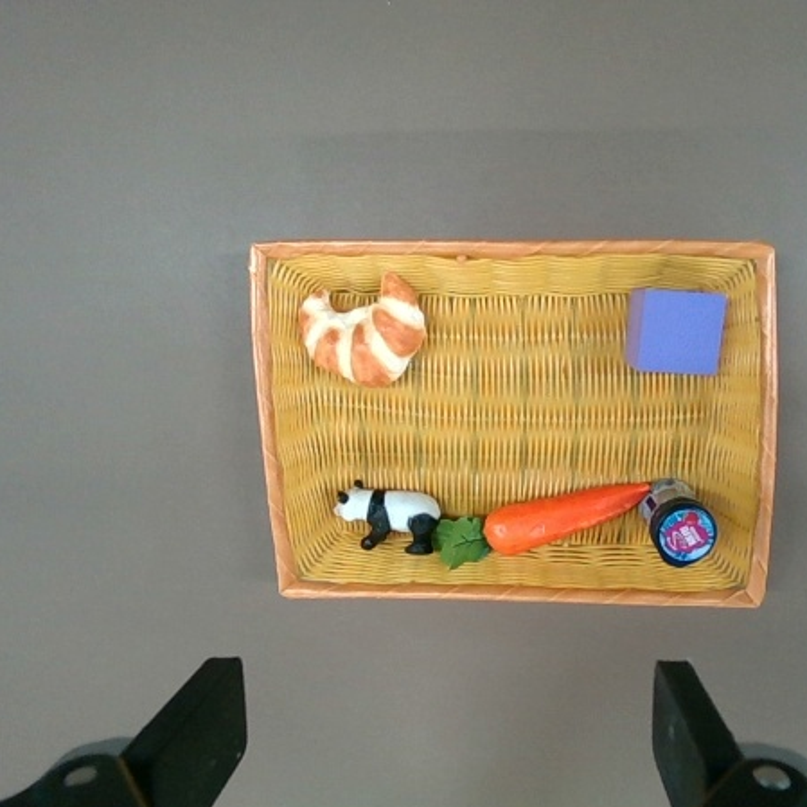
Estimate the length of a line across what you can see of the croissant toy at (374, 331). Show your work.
Actual span ~ 9.5 cm
Endpoints: (308, 351), (422, 318)
Span in the image = sqrt((422 - 308)**2 + (351 - 318)**2) = 119 px
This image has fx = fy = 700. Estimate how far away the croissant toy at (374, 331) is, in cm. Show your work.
Depth = focal length * actual span / span in the image = 700 * 9.5 / 119 = 55.9 cm
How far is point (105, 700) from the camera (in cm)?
66.2
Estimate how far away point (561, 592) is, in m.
0.562
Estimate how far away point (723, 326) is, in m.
0.552
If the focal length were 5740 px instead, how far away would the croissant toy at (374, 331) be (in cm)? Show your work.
Depth = focal length * actual span / span in the image = 5740 * 9.5 / 119 = 458.2 cm
